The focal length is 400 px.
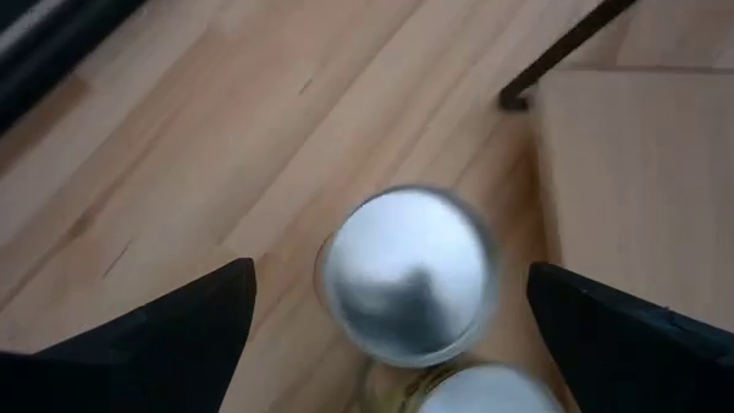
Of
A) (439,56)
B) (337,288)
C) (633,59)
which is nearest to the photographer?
(337,288)

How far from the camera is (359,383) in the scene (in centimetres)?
23.0

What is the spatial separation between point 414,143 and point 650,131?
0.14 metres

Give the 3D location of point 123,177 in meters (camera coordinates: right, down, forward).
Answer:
(-0.139, -0.016, 0.225)

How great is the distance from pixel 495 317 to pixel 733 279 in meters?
0.14

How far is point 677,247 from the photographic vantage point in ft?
0.75

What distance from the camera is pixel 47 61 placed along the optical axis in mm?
217

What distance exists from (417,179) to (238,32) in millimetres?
147

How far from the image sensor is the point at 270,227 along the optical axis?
0.23 metres

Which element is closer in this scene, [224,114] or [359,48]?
[224,114]

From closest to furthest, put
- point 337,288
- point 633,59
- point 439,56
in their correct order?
point 337,288 → point 439,56 → point 633,59

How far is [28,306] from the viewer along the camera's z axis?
0.674 feet

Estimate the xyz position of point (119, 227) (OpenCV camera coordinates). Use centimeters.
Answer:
(-13.9, 1.2, 22.0)

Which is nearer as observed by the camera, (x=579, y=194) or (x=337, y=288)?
(x=337, y=288)

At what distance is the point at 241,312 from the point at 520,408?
116 mm

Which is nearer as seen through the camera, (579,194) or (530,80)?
(579,194)

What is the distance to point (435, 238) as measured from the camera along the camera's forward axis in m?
0.15

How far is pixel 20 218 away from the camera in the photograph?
8.33 inches

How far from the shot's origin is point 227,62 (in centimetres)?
24.6

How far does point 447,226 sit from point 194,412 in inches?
4.20

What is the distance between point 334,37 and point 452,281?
18.8cm

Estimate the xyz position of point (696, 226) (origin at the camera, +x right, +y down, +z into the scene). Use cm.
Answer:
(19.6, 1.2, 23.3)

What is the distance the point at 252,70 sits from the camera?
249 mm
